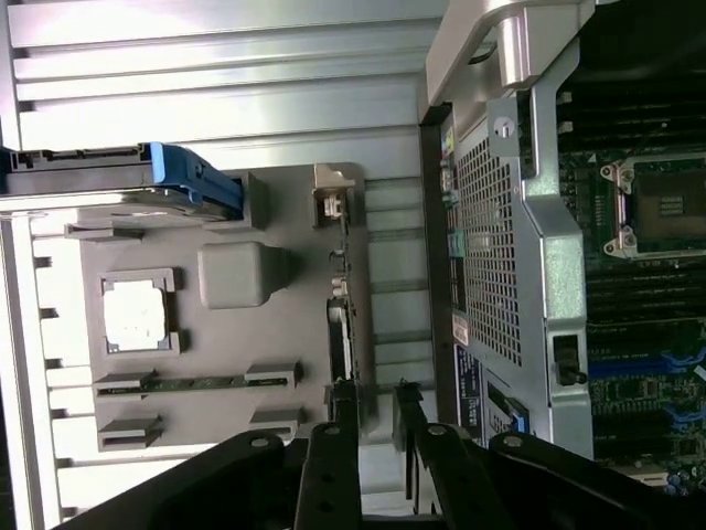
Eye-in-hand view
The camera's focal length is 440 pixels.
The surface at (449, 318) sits 32.1 cm from the camera.
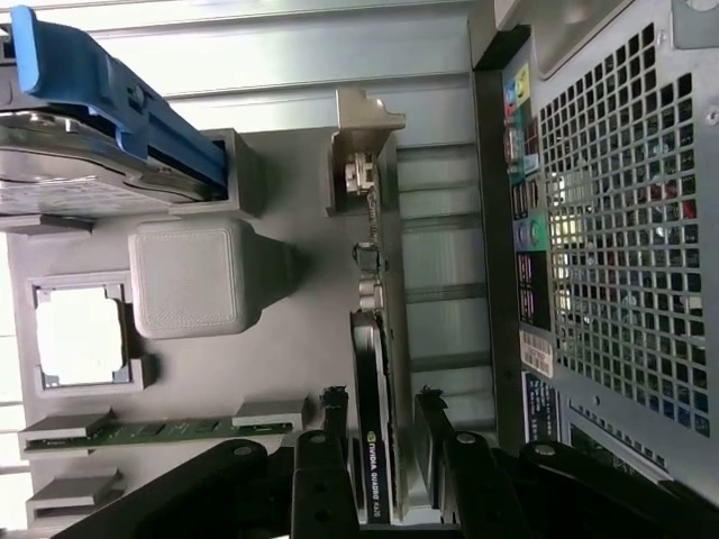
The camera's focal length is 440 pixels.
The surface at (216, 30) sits 24.7 cm from the camera.
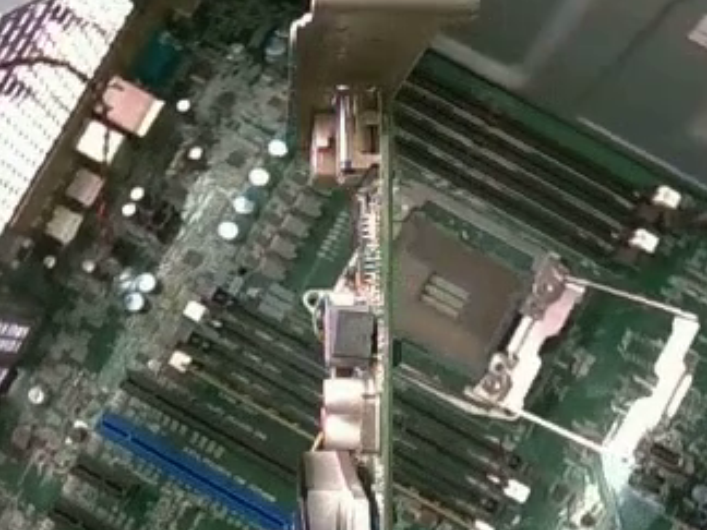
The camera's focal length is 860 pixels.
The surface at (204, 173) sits 37.1 cm from the camera.
